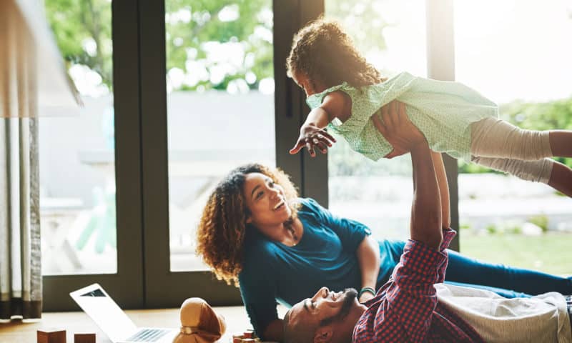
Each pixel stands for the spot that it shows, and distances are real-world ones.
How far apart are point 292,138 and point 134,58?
2.64 feet

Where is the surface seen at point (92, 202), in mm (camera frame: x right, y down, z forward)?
(-905, 146, 2578)

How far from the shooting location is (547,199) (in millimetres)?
5184

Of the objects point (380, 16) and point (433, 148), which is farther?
point (380, 16)

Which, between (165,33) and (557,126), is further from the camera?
(557,126)

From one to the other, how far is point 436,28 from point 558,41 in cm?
127

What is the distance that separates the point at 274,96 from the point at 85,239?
3.64 ft

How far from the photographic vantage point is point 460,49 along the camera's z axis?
105 inches

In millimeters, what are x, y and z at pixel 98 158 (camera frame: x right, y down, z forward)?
(-875, -58, 2568)

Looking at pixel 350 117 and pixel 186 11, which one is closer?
pixel 350 117

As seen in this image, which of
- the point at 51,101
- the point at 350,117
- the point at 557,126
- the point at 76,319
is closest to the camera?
the point at 51,101

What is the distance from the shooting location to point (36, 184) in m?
2.35

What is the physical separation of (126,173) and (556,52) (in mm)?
2684

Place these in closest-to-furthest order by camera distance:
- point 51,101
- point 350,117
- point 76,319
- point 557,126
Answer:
point 51,101 → point 350,117 → point 76,319 → point 557,126

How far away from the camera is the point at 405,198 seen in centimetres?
266

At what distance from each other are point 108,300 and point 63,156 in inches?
32.0

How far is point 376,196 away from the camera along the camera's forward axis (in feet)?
8.68

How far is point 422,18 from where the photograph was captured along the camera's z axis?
2.65 m

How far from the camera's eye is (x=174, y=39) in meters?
2.55

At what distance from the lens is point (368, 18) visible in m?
2.63

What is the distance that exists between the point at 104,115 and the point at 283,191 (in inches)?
41.2

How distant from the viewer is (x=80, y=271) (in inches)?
101

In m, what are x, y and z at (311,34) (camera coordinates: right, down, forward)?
(0.08, -0.41, 1.66)
